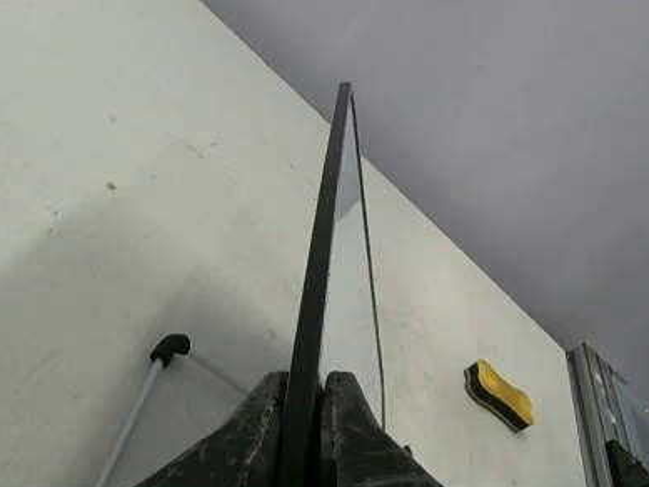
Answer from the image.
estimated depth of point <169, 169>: 19 inches.
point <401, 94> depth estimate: 31 inches.
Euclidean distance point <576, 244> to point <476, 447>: 16 inches.
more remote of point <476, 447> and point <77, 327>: Point <476, 447>.
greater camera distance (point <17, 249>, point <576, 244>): Point <576, 244>.
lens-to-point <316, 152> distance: 27 inches.
